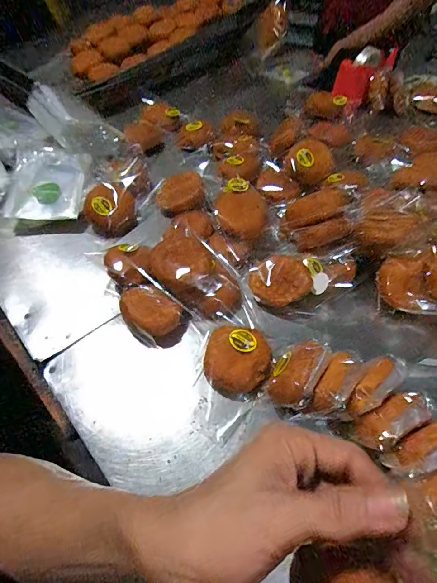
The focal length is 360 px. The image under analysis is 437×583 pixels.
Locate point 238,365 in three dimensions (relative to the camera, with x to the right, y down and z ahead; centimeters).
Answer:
(2.8, 10.3, 50.6)

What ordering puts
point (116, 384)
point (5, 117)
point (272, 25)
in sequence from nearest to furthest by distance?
point (116, 384) < point (272, 25) < point (5, 117)

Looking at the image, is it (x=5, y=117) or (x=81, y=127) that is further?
(x=5, y=117)

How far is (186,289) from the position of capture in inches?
22.42

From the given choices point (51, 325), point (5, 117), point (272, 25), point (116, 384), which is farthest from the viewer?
point (5, 117)

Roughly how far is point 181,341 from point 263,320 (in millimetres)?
136

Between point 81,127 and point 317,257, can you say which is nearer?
point 317,257

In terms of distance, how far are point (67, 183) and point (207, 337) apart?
44.9 centimetres

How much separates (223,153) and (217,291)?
0.39 meters

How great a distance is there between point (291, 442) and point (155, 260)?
434mm

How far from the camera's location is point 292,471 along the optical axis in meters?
0.19

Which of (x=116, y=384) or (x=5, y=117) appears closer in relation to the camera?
(x=116, y=384)

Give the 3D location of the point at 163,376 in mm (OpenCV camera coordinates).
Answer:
(-83, 127, 538)

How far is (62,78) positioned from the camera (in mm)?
1079

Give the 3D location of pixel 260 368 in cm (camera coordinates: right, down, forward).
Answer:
(5.8, 10.8, 50.2)

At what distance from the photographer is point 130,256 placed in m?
0.61

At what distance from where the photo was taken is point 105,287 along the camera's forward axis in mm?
617

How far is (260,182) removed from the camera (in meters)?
0.75

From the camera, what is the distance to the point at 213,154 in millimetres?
812

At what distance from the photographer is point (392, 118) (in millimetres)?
932

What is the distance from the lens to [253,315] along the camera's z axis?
0.58 metres

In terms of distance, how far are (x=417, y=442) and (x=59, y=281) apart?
1.950 feet

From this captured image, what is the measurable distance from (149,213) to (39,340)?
32.7cm
